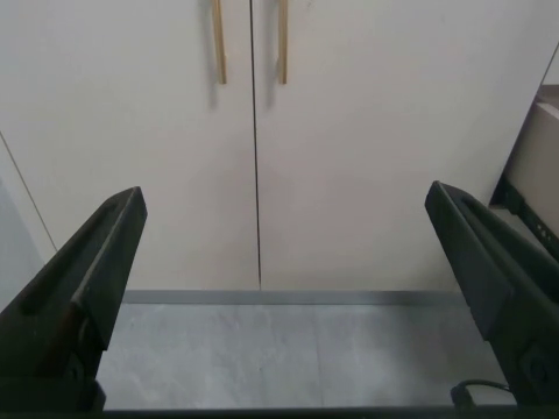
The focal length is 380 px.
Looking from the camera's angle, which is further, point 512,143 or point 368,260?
point 368,260

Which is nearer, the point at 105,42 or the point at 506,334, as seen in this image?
the point at 506,334

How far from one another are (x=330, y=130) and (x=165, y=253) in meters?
0.408

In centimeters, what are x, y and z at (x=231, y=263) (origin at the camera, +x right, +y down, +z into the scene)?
(-10.3, 11.4, 79.2)

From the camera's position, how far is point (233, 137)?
611 mm

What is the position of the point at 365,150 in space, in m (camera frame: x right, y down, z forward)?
(0.141, -0.097, 0.635)

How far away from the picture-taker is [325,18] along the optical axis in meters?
0.506

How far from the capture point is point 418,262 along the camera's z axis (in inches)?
31.80

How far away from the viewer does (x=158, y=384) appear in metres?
0.779

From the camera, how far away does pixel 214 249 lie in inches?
30.12

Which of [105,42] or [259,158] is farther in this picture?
[259,158]

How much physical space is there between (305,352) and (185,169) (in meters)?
0.496

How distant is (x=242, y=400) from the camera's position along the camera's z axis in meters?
0.755

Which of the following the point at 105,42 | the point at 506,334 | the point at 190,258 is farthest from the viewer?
the point at 190,258

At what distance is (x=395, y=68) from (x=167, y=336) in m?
0.739

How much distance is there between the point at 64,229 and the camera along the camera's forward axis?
0.708 m

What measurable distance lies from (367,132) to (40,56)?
1.635 feet

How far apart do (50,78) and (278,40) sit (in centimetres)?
33.8

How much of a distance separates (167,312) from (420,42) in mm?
793

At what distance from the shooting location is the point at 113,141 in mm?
603

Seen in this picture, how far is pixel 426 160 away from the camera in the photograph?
25.55 inches

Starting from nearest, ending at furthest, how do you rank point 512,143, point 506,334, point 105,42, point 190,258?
point 506,334 → point 105,42 → point 512,143 → point 190,258

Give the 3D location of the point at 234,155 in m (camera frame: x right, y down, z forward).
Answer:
(-0.076, -0.090, 0.631)
